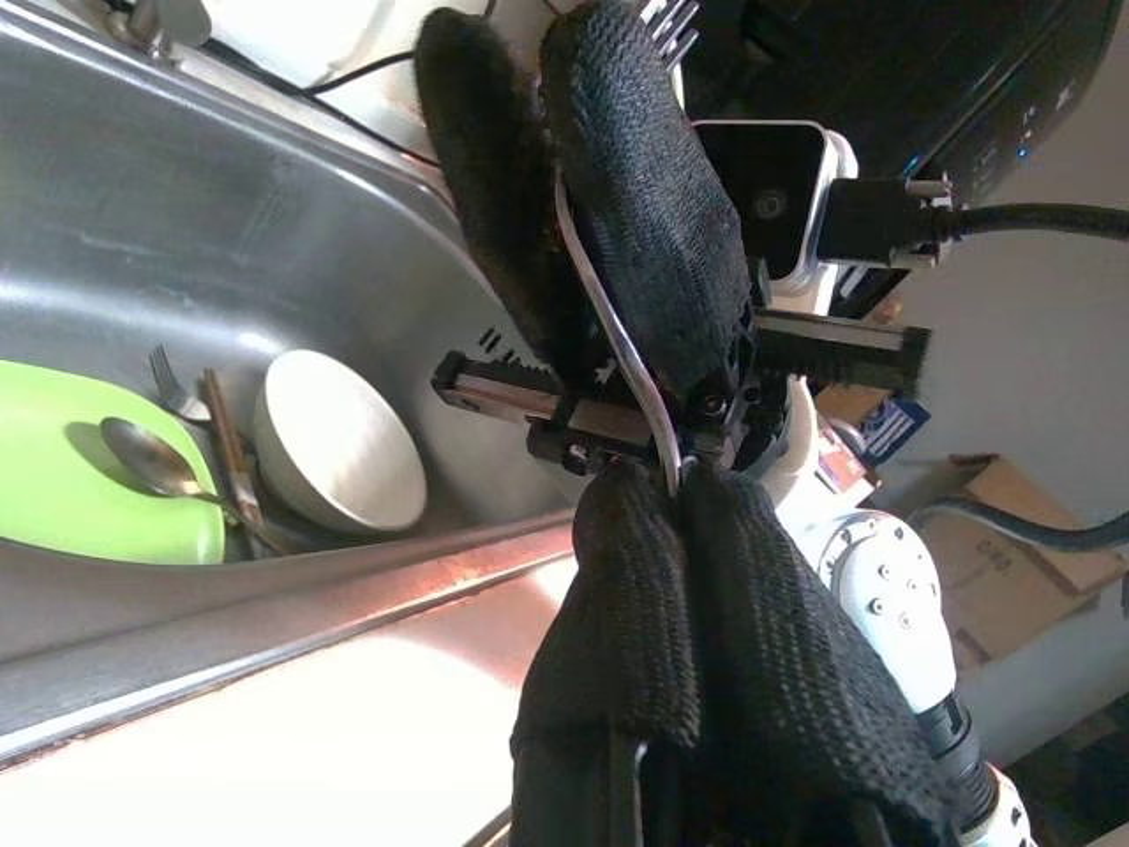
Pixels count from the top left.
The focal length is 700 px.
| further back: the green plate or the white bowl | white bowl |
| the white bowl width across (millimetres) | 155 |
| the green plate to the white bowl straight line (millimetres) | 196 |
